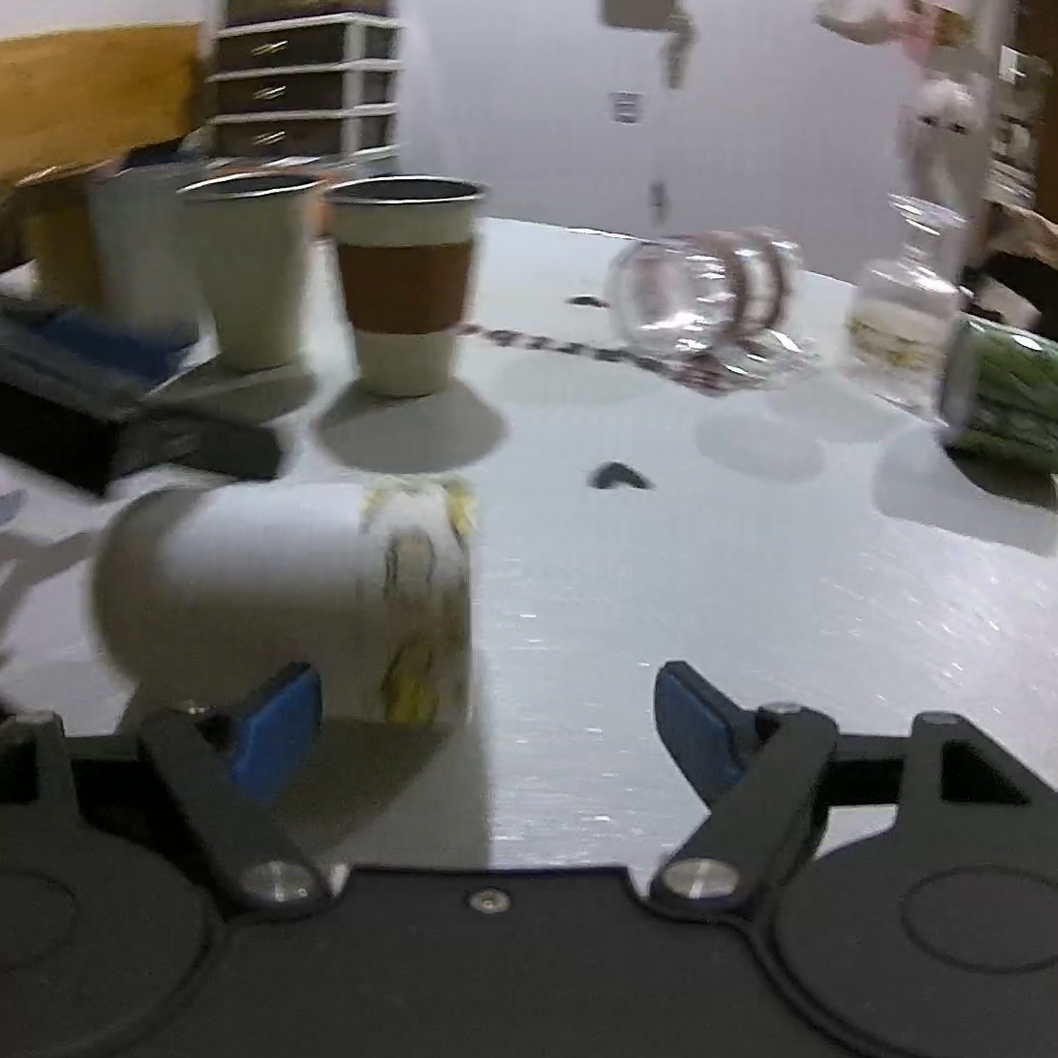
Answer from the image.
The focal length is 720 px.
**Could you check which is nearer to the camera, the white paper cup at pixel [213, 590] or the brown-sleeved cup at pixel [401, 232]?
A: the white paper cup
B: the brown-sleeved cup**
A: the white paper cup

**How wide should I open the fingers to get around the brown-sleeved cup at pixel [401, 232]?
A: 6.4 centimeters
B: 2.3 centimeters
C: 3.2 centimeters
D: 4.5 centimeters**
A: 6.4 centimeters

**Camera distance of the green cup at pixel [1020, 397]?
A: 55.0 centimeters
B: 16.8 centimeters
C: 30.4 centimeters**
C: 30.4 centimeters

